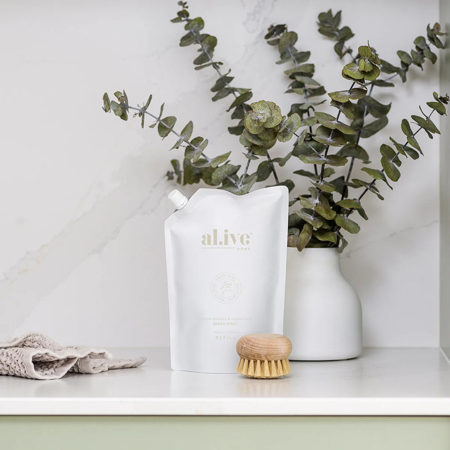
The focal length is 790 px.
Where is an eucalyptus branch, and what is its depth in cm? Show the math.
Location: (223, 77)
Opposite edges: (181, 3), (277, 183)
Size in pixels = sqrt((277 - 181)^2 + (183 - 3)^2) = 204 px
Physical size ≈ 34.0 cm
Depth = focal length * physical size / size in pixels = 790 * 34.0 / 204 = 131.7 cm
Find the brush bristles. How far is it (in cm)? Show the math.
Location: (263, 368)
Opposite edges: (236, 368), (290, 368)
Size in pixels = 290 - 236 = 54 px
Physical size ≈ 7.2 cm
Depth = focal length * physical size / size in pixels = 790 * 7.2 / 54 = 105.3 cm
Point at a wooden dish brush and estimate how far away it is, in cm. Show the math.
Location: (263, 355)
Opposite edges: (239, 356), (290, 353)
Size in pixels = sqrt((290 - 239)^2 + (356 - 353)^2) = 51 px
Physical size ≈ 6.8 cm
Depth = focal length * physical size / size in pixels = 790 * 6.8 / 51 = 105.3 cm
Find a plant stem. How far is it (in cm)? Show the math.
Location: (324, 154)
Opposite edges: (312, 215), (354, 81)
Size in pixels = sqrt((354 - 312)^2 + (215 - 81)^2) = 140 px
Physical size ≈ 20.8 cm
Depth = focal length * physical size / size in pixels = 790 * 20.8 / 140 = 117.4 cm
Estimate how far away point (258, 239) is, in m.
1.132
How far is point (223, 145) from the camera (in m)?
1.403
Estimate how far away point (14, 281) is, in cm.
141.2
